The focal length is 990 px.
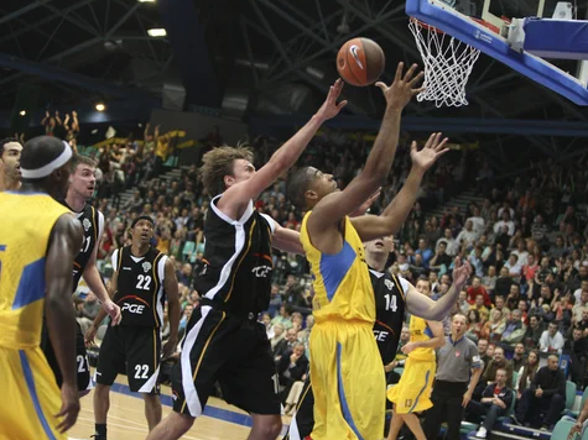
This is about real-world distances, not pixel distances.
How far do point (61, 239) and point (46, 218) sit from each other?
0.39 ft

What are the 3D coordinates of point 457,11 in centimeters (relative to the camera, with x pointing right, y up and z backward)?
(163, 209, -994)

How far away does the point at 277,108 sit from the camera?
2962 cm

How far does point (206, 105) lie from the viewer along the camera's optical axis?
1157 inches

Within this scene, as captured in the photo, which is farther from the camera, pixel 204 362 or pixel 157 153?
pixel 157 153

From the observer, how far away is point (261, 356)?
20.7 ft

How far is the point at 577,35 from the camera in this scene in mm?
9017

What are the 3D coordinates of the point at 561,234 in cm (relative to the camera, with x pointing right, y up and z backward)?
(527, -28, -1968)

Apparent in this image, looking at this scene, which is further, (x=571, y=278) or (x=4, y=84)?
(x=4, y=84)

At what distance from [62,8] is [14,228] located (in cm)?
2670

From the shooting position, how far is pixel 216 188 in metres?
6.75

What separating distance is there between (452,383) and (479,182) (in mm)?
14895

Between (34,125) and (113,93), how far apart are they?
16.6ft

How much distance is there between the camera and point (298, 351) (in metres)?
15.3

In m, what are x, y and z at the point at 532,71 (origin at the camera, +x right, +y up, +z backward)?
(2.42, 1.51, -10.07)

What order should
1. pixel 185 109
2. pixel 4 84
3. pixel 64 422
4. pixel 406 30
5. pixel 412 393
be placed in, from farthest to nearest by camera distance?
pixel 4 84 > pixel 185 109 > pixel 406 30 > pixel 412 393 > pixel 64 422

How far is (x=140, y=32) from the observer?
30911 mm

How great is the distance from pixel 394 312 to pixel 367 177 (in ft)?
9.04

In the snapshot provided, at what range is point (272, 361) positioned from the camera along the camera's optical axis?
6.50 meters

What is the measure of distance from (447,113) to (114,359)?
19408mm

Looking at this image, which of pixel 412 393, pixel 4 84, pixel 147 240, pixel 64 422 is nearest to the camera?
pixel 64 422

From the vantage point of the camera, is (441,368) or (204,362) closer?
(204,362)

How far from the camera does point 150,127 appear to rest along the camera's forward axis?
3093cm
